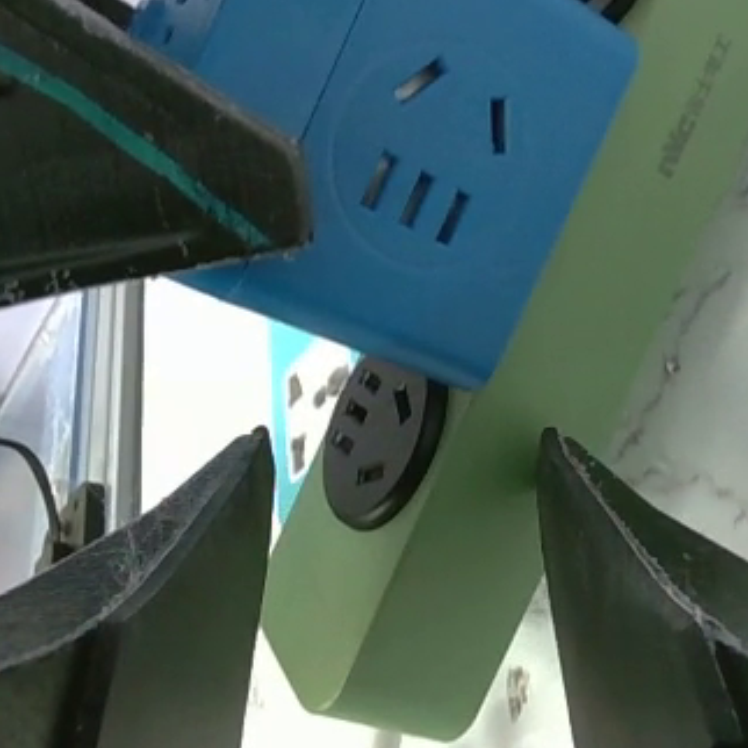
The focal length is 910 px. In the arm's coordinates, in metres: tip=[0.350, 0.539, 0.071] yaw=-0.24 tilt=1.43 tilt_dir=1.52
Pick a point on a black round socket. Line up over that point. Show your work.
Black round socket: pixel (386, 423)
Spot straight below the gripper: (405, 454)
Gap right in the picture ≈ -0.005 m
Gap up in the picture ≈ 0.007 m
Picture right, in the arm's axes = (cos(yaw), sin(yaw)) = (cos(-0.24), sin(-0.24)) = (0.971, -0.238)
Picture up, in the arm's axes = (-sin(yaw), cos(yaw)) = (0.238, 0.971)
Move = gap right × picture right + gap up × picture up = -0.005 × (0.971, -0.238) + 0.007 × (0.238, 0.971) = (-0.003, 0.008) m
New position = tip + move = (0.350, 0.539) + (-0.003, 0.008) = (0.347, 0.547) m
Length of the move = √((-0.003)² + 0.008²) = 0.009 m
Lined up already (within 0.02 m)? 0.009 < 0.02, so yes
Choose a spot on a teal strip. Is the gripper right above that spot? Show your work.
Teal strip: pixel (5, 59)
Spot straight below the gripper: (405, 454)
Gap right in the picture ≈ 0.030 m, after correcting for the viewing angle (in raw pixels, the point is left of the landing spot)
Gap up in the picture ≈ 0.019 m
Picture right, in the arm's axes = (cos(yaw), sin(yaw)) = (cos(-0.24), sin(-0.24)) = (0.971, -0.238)
Picture up, in the arm's axes = (-sin(yaw), cos(yaw)) = (0.238, 0.971)
Move = gap right × picture right + gap up × picture up = 0.030 × (0.971, -0.238) + 0.019 × (0.238, 0.971) = (0.034, 0.011) m
New position = tip + move = (0.350, 0.539) + (0.034, 0.011) = (0.384, 0.550) m
Length of the move = √(0.034² + 0.011²) = 0.036 m
Lined up (within 0.02 m)? 0.036 ≥ 0.02, so no
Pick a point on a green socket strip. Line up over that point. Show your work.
Green socket strip: pixel (391, 621)
Spot straight below the gripper: (405, 454)
Gap right in the picture ≈ -0.011 m
Gap up in the picture ≈ -0.024 m
Picture right, in the arm's axes = (cos(yaw), sin(yaw)) = (cos(-0.24), sin(-0.24)) = (0.971, -0.238)
Picture up, in the arm's axes = (-sin(yaw), cos(yaw)) = (0.238, 0.971)
Move = gap right × picture right + gap up × picture up = -0.011 × (0.971, -0.238) + (-0.024) × (0.238, 0.971) = (-0.016, -0.021) m
New position = tip + move = (0.350, 0.539) + (-0.016, -0.021) = (0.334, 0.518) m
Length of the move = √((-0.016)² + (-0.021)²) = 0.026 m
Lined up already (within 0.02 m)? 0.026 ≥ 0.02, so no
